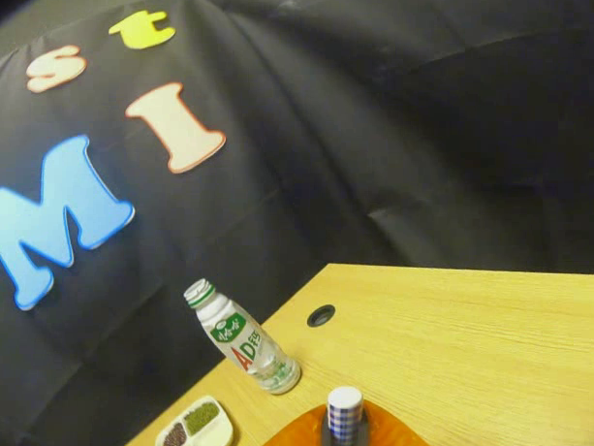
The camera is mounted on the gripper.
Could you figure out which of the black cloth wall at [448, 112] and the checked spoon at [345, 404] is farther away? The black cloth wall sits farther back.
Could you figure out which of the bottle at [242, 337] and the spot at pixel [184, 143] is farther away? The spot at pixel [184, 143] sits farther back.
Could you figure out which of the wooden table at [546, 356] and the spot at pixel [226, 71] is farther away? The spot at pixel [226, 71] sits farther back.
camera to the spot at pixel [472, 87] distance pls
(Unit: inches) I'd say 20.6 inches.
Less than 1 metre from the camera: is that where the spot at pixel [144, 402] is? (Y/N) Y
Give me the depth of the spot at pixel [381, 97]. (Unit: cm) I'd say 67.8 centimetres.
